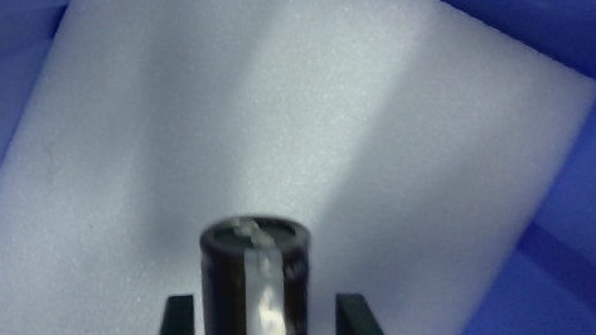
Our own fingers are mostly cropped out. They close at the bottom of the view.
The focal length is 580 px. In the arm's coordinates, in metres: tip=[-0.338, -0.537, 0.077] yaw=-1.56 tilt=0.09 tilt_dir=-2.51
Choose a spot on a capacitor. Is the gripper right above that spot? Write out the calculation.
Capacitor: at (255, 309)
Going straight down, the gripper lands at: (265, 328)
Offset right in the image ≈ -0.004 m
Offset up in the image ≈ 0.008 m
Image right, in the arm's axes = (cos(yaw), sin(yaw)) = (cos(-1.56), sin(-1.56)) = (0.011, -1.000)
Image up, in the arm's axes = (-sin(yaw), cos(yaw)) = (1.000, 0.011)
Move = offset right × image right + offset up × image up = -0.004 × (0.011, -1.000) + 0.008 × (1.000, 0.011) = (0.008, 0.004) m
New position = tip + move = (-0.338, -0.537) + (0.008, 0.004) = (-0.330, -0.533) m
Distance to move = √(0.008² + 0.004²) = 0.009 m
Lined up (within 0.02 m)? 0.009 < 0.02, so yes
